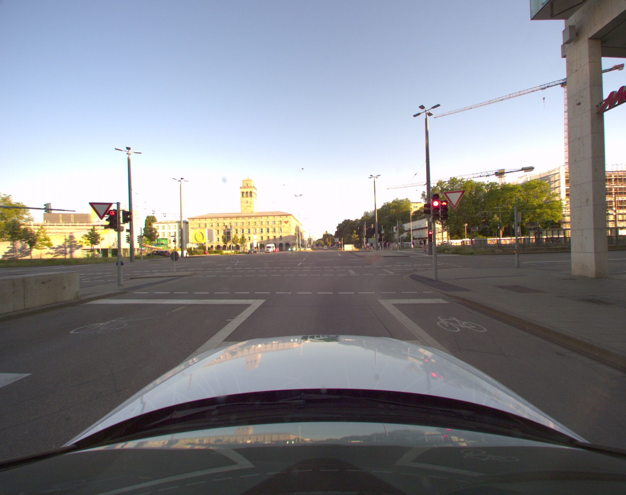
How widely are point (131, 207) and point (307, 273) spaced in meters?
30.3

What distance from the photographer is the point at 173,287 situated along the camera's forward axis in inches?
351

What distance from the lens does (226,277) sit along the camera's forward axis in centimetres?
1186

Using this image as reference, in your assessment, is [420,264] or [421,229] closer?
[420,264]

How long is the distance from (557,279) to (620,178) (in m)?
107

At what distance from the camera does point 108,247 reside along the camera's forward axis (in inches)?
2354

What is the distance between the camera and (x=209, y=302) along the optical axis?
6.59 meters

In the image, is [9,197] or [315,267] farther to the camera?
[9,197]

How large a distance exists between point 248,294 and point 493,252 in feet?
82.4

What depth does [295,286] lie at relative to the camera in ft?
29.0

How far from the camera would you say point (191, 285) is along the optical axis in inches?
378

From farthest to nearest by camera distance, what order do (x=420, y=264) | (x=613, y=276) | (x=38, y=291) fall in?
1. (x=420, y=264)
2. (x=613, y=276)
3. (x=38, y=291)

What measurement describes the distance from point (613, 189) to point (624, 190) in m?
5.37

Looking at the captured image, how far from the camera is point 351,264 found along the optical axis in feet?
59.1

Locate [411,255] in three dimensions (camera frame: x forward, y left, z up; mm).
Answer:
(24029, -9679, -969)

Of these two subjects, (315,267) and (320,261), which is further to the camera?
(320,261)

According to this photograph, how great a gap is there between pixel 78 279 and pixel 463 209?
84.9 meters

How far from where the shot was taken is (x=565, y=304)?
18.3 feet

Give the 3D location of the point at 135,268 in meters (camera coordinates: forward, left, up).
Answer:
(20.70, 16.05, -1.95)

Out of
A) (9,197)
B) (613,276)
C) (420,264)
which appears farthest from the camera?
(9,197)

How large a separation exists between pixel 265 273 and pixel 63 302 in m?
7.84

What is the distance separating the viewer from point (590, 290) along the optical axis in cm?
711

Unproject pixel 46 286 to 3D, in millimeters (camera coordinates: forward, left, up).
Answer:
(5916, 6850, -1004)
